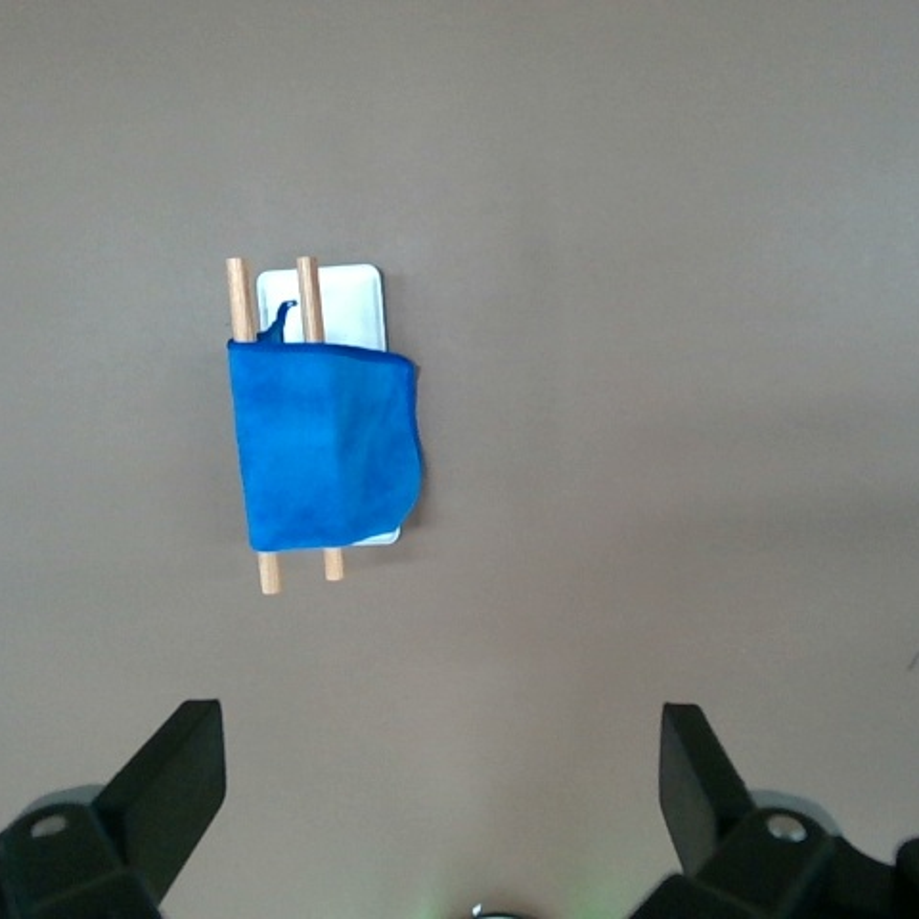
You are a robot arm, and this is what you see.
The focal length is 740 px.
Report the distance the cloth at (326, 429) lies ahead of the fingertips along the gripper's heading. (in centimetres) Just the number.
38.6

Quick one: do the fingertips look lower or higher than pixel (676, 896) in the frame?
higher

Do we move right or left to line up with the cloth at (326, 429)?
left

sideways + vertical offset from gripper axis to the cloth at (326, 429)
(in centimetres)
left: 10.9, then up: 5.6

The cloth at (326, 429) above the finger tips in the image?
yes

